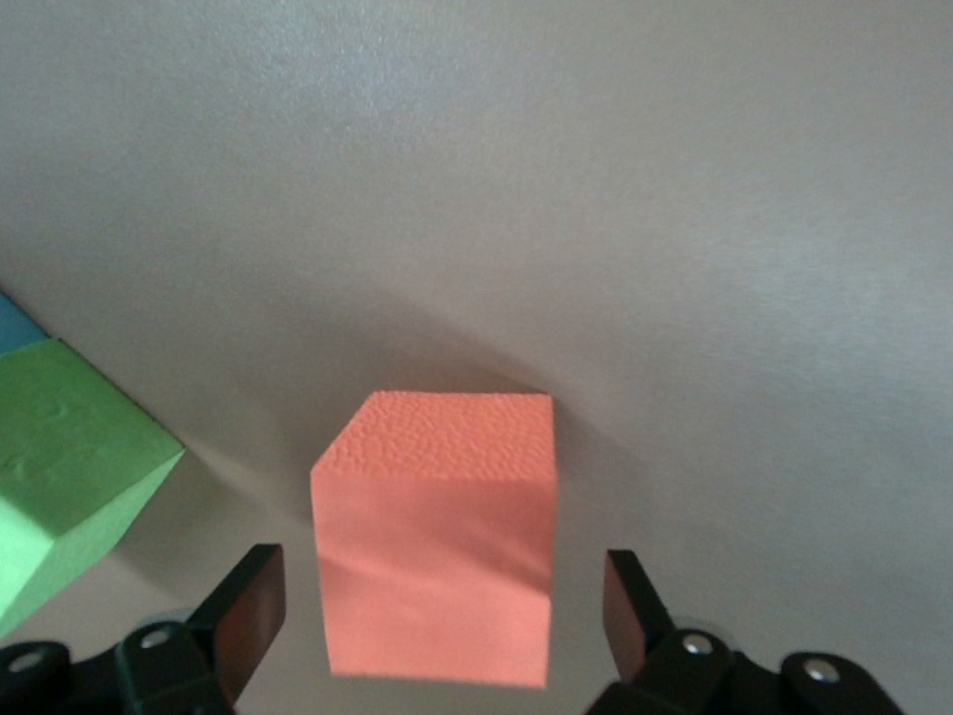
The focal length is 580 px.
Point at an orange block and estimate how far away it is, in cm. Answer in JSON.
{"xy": [435, 487], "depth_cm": 13.7}
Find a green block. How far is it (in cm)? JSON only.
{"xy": [84, 458], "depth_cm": 17.7}
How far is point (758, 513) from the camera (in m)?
0.195
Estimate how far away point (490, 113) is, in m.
0.168
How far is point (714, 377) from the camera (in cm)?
18.3
